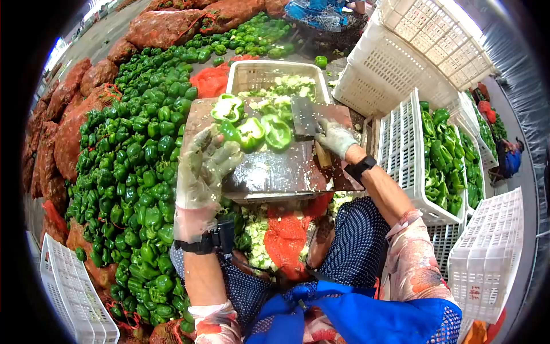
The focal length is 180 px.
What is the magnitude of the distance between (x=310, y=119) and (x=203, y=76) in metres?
0.631

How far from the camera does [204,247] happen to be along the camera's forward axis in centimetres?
24.4

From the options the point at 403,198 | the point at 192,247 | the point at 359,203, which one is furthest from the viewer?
the point at 359,203

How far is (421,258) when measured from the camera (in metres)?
0.190

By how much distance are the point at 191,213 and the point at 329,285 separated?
0.335m

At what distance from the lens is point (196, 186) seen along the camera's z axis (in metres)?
0.225

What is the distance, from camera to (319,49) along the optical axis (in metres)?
1.148

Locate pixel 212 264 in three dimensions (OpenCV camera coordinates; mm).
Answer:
(-134, 149, 257)

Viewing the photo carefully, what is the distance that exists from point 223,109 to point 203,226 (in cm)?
32.4

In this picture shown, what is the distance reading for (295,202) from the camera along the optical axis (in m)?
0.709

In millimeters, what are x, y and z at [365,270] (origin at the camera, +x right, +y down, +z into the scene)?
(183, 224, 356)

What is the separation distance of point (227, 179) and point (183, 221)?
0.717 feet

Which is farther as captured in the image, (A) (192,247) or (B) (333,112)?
(B) (333,112)

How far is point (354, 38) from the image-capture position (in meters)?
1.001

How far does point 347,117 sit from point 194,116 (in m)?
0.491

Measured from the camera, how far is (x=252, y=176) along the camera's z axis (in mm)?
441

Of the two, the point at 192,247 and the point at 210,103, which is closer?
the point at 192,247

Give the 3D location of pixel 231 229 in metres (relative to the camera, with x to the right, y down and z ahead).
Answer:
(-0.102, 0.089, 0.284)

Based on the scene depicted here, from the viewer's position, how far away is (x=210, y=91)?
0.675 meters

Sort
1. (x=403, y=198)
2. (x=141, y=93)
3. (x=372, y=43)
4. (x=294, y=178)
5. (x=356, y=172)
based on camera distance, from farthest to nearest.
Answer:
(x=141, y=93) > (x=372, y=43) > (x=294, y=178) > (x=356, y=172) > (x=403, y=198)

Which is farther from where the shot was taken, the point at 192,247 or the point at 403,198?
the point at 403,198

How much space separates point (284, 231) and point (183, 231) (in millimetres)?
446

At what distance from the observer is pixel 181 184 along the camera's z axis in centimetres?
21.8
